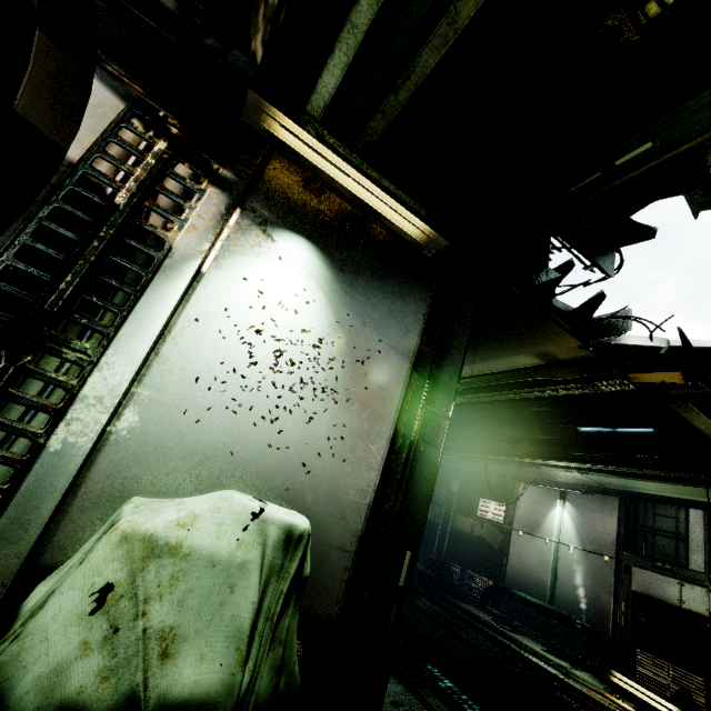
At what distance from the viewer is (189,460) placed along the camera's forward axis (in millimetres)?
1900

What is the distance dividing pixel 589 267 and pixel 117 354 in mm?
3705

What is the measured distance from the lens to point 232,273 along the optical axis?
2184 millimetres

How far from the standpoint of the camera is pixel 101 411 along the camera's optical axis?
1.73m

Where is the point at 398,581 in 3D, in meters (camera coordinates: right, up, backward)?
(0.28, -1.50, -2.37)

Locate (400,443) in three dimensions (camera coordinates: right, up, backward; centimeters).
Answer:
(32, -64, -256)

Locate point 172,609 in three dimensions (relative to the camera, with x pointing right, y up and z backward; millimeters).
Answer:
(-609, -847, -1186)

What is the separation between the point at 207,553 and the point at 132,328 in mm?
1203

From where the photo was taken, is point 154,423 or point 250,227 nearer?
point 154,423

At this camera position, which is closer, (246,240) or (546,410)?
(246,240)

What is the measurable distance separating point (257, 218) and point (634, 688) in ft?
37.5

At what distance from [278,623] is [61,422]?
1339 mm

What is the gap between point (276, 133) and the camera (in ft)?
7.74

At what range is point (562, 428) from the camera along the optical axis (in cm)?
850

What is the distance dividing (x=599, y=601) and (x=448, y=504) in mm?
6219

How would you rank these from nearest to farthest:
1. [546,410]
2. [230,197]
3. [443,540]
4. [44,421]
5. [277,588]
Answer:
[277,588] → [44,421] → [230,197] → [546,410] → [443,540]

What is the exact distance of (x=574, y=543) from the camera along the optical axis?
1102 centimetres

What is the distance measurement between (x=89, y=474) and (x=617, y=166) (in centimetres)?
353

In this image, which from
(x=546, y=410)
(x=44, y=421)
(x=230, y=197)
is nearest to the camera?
(x=44, y=421)

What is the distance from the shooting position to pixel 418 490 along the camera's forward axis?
2.56 m

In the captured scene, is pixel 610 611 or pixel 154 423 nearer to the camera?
pixel 154 423

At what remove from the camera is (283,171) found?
2.48 meters

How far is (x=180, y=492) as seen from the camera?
1.86 m
